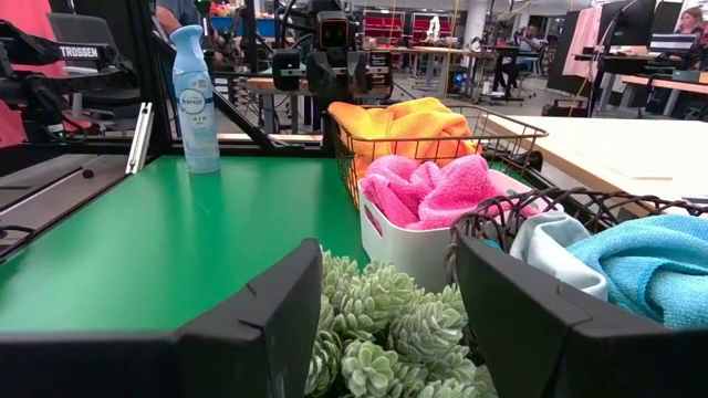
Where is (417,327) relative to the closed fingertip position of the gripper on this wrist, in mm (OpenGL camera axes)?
(15, -32, -31)

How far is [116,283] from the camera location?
1.199ft

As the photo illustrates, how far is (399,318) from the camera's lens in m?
0.151

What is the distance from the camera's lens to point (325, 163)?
73.8cm

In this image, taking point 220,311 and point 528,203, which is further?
point 528,203

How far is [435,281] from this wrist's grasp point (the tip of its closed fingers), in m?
0.262

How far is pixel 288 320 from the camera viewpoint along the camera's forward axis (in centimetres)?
7.0

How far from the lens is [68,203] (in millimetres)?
521

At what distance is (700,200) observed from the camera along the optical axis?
568mm

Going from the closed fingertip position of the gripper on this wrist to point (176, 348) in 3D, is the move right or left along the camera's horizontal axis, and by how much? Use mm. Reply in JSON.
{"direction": "left", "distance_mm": 28}

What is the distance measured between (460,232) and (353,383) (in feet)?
0.539

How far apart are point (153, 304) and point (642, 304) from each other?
384 millimetres

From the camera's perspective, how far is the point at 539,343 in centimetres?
6.7

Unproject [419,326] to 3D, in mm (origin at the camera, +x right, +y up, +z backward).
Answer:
(26, -49, -139)

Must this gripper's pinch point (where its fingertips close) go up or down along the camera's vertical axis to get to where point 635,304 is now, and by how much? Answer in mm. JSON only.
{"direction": "down", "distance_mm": 45}

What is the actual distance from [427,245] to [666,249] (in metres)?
0.167

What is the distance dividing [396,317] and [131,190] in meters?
0.575

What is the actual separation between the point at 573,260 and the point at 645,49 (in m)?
4.812

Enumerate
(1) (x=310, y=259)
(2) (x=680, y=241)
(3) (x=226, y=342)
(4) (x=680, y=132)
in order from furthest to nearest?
(4) (x=680, y=132) → (2) (x=680, y=241) → (1) (x=310, y=259) → (3) (x=226, y=342)

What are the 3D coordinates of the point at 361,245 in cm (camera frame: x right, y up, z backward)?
(1.1, -5.7, -44.1)

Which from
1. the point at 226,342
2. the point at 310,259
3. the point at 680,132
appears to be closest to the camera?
the point at 226,342

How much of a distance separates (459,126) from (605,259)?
290 millimetres

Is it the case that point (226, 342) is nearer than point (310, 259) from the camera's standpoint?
Yes

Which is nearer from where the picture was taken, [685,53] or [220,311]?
[220,311]

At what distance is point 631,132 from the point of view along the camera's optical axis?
1.042 m

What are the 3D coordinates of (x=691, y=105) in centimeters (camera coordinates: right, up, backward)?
(323.1, 89.1, -339.2)

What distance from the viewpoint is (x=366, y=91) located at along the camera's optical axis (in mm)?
577
